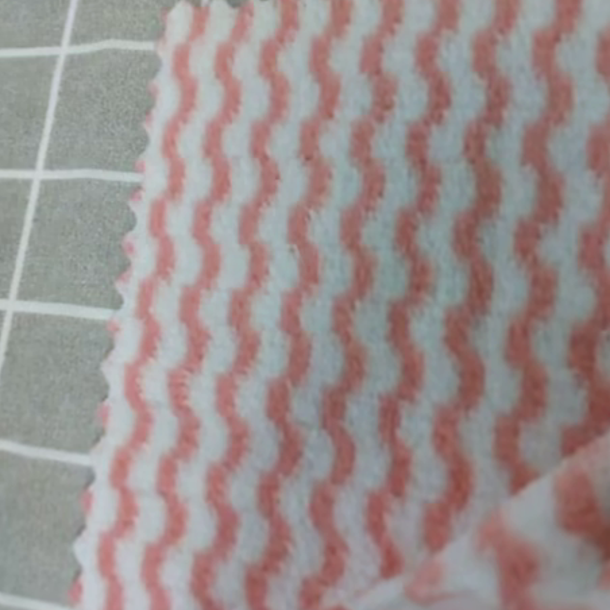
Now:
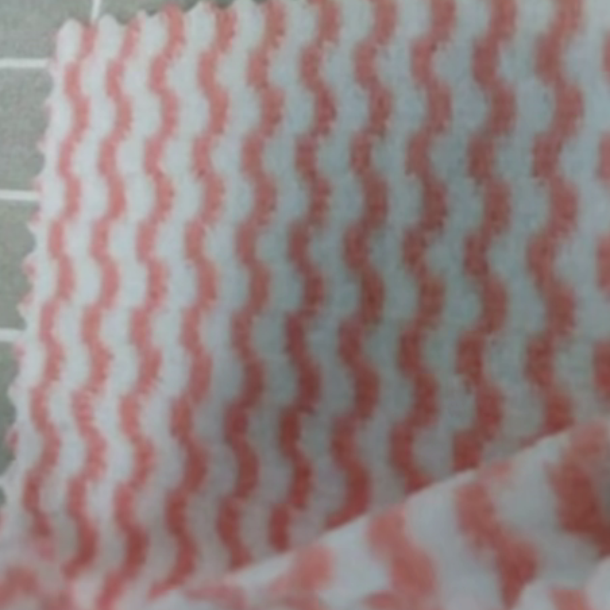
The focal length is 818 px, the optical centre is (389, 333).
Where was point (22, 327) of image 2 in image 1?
[118, 304]
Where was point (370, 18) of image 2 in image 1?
[491, 8]
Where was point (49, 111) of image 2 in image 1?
[155, 92]
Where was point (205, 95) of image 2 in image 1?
[316, 80]
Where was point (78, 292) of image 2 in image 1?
[178, 271]
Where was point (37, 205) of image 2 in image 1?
[139, 185]
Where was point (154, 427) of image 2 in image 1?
[250, 409]
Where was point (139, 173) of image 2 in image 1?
[245, 156]
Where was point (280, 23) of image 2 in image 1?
[397, 11]
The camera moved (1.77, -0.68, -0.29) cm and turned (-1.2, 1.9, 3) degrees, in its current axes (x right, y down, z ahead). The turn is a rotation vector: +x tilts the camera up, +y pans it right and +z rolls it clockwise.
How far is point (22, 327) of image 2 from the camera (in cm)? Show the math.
Same point in image 1: (118, 304)
Lens distortion: small
With the camera's turn undone = (118, 304) rotated by (1.2, -1.9, -3) degrees = (86, 302)
Disparity in x = 86 - 22 = 64 px
Pixels from centre = 86 - 389 = -303 px
Depth = (focal length × move right - pixels from centre × move ahead) / disparity = (818 × 1.77 - (-303) × (-0.29)) / 64 = (1447.86 - 87.87) / 64 = 1359.99 / 64 = 21.2 cm
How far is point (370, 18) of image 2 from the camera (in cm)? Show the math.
Same point in image 1: (491, 8)
Lens distortion: small
With the camera's turn undone = (491, 8) rotated by (1.2, -1.9, -3) degrees = (447, -15)
Disparity in x = 447 - 370 = 77 px
Pixels from centre = 447 - 389 = 58 px
Depth = (focal length × move right - pixels from centre × move ahead) / disparity = (818 × 1.77 - 58 × (-0.29)) / 77 = (1447.86 - (-16.82)) / 77 = 1464.68 / 77 = 19.0 cm
